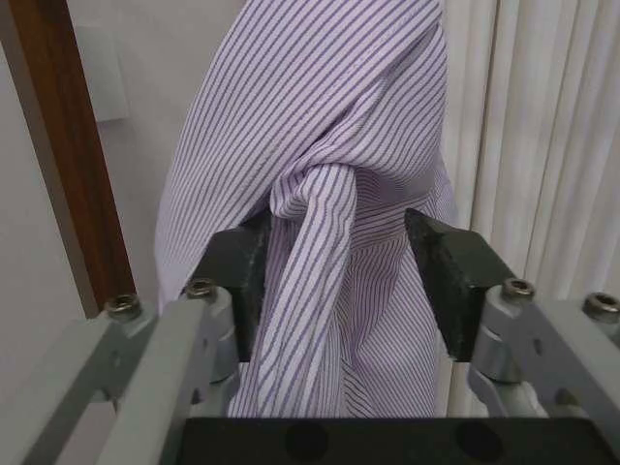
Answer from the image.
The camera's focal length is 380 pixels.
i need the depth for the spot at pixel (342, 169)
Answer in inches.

Its depth is about 6.1 inches.

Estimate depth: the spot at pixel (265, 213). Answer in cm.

About 17.0 centimetres.

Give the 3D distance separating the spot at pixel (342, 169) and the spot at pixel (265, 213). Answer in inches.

Around 1.6 inches.

